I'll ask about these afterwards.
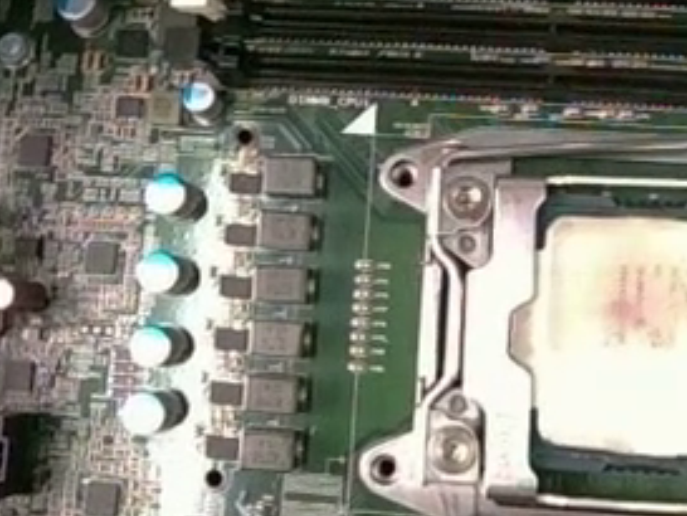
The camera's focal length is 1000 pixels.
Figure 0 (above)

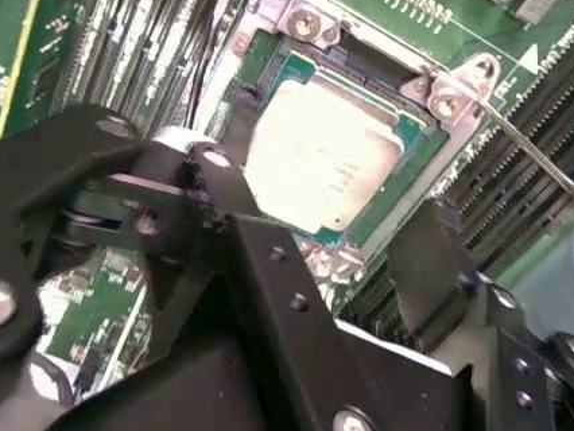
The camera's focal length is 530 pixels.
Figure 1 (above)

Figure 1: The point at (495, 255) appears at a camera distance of 185 millimetres.
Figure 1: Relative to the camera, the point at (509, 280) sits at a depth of 192 millimetres.
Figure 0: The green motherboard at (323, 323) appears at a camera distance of 194 millimetres.
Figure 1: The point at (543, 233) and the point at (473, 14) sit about 81 millimetres from each other.
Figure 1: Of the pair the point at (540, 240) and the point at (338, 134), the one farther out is the point at (540, 240).
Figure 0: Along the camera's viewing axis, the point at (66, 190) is 202 millimetres out.
